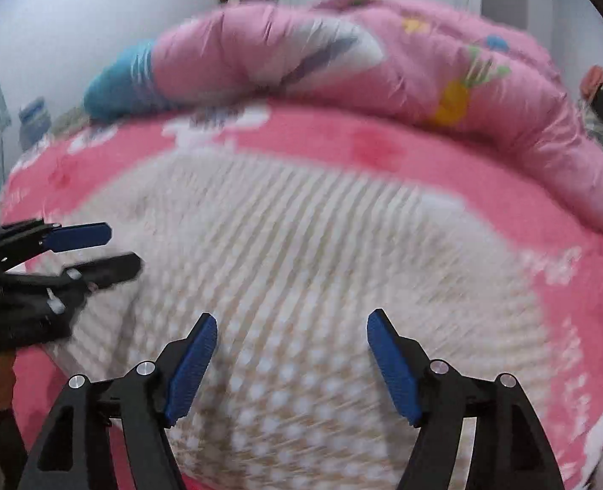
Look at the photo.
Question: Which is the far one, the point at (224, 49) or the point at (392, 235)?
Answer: Farther: the point at (224, 49)

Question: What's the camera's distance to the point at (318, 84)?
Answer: It's 0.476 metres away.

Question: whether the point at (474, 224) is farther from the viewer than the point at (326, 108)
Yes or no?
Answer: no

